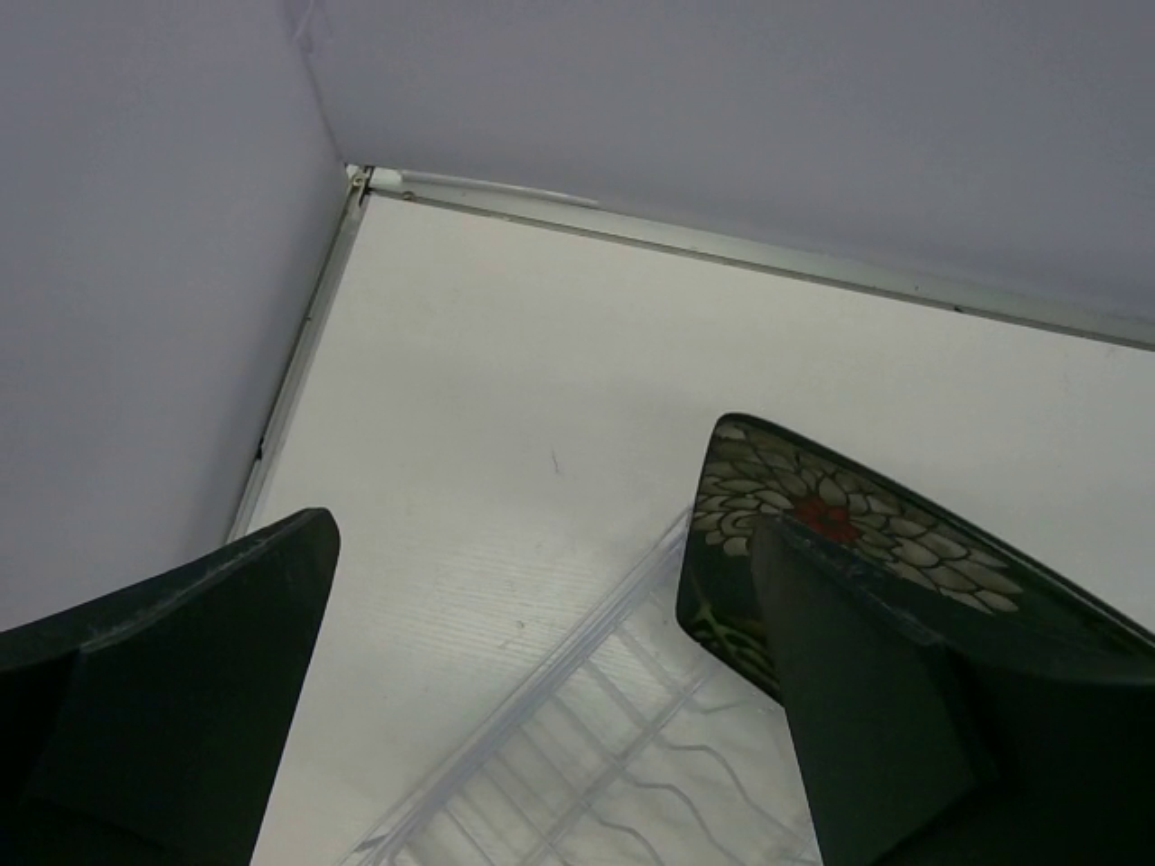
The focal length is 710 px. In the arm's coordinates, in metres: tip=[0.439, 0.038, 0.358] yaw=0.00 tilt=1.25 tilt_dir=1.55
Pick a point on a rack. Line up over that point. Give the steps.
Rack: pixel (596, 740)
Spot straight below the gripper: (532, 654)
Error right in the image ~ 0.042 m
Error up in the image ~ -0.052 m
Image right, in the arm's axes = (cos(yaw), sin(yaw)) = (cos(0.00), sin(0.00)) = (1.000, 0.000)
Image up, in the arm's axes = (-sin(yaw), cos(yaw)) = (0.000, 1.000)
Move = error right * image right + error up * image up = 0.042 * (1.000, 0.000) + (-0.052) * (0.000, 1.000) = (0.042, -0.052) m
Target = tip + move = (0.439, 0.038) + (0.042, -0.052) = (0.481, -0.014) m
Distance to move = sqrt(0.042**2 + (-0.052)**2) = 0.067 m
Lined up before moving (within 0.02 m)? 0.067 >= 0.02, so no
